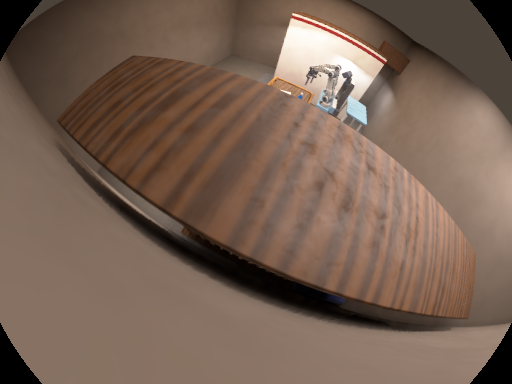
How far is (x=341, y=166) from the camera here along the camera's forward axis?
0.306 metres

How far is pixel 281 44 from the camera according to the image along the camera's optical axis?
3197mm

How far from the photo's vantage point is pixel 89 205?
125 millimetres

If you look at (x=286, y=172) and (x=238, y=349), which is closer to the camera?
(x=238, y=349)

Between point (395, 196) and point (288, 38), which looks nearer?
point (395, 196)

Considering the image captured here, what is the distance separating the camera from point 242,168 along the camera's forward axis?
0.268 meters

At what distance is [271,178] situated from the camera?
0.269 meters

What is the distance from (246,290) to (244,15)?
5218mm

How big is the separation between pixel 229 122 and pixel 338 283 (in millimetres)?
332

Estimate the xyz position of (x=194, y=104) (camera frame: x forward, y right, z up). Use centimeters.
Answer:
(30.9, -12.6, 17.9)

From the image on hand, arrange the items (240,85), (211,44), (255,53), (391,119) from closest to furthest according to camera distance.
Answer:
(240,85) → (391,119) → (211,44) → (255,53)

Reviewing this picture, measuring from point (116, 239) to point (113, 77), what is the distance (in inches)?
22.33

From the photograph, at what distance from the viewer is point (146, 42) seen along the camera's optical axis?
1.575 metres

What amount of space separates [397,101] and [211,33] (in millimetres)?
4125

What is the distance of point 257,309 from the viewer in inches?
6.19

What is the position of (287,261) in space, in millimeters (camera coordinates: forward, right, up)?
(224, 44, -96)

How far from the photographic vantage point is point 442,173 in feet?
3.135

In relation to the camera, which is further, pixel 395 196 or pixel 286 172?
pixel 395 196

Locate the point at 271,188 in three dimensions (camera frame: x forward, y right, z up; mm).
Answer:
(263, 24, 5)

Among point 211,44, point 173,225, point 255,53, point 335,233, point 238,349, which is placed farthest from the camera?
point 255,53

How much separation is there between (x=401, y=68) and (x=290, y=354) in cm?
433.1

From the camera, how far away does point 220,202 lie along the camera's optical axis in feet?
0.791

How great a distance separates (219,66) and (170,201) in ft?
15.528
